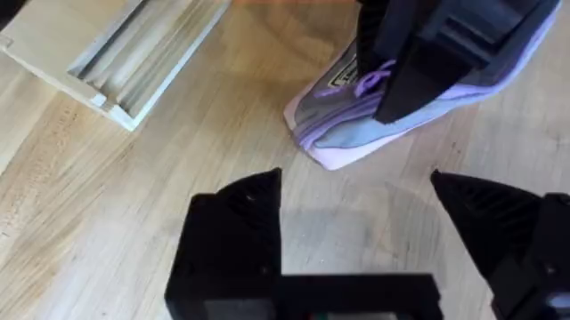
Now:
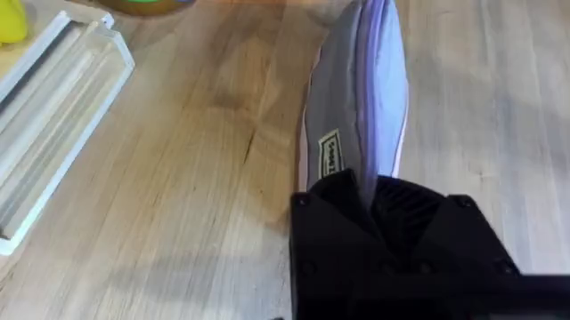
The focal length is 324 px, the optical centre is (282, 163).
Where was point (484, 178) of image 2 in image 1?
[562, 144]
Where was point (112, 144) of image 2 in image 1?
[215, 56]
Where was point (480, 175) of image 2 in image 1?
[557, 141]
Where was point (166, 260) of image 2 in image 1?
[248, 159]
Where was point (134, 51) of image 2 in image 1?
out of view
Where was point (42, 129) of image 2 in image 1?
[164, 33]
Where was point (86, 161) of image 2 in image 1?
[193, 67]
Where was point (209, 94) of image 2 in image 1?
[303, 24]
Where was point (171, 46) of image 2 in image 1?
out of view
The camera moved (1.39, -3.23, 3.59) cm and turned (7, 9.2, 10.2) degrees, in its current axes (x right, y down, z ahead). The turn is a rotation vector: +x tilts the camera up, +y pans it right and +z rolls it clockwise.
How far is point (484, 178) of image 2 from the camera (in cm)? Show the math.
Same point in image 1: (562, 144)
Lens distortion: small
With the camera's turn undone = (562, 144) rotated by (-7, -9.2, -10.2) degrees = (477, 144)
Shift in y = 144 - 178 = -34 px
Pixels from centre = 144 - 163 = -19 px
Depth = (focal length * move down - pixels from centre * move ahead) / shift = (324 * (-3.23) - (-19) * 3.59) / (-34) = (-1046.52 - (-68.21)) / (-34) = -978.31 / (-34) = 28.8 cm
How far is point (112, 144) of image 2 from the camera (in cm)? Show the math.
Same point in image 1: (215, 56)
Lens distortion: small
With the camera's turn undone = (215, 56) rotated by (-7, -9.2, -10.2) degrees = (146, 112)
Shift in x = 146 - 112 = 34 px
Pixels from centre = 146 - 282 = -136 px
Depth = (focal length * move right - pixels from centre * move ahead) / shift = (324 * 1.39 - (-136) * 3.59) / 34 = (450.36 - (-488.24)) / 34 = 938.6 / 34 = 27.6 cm
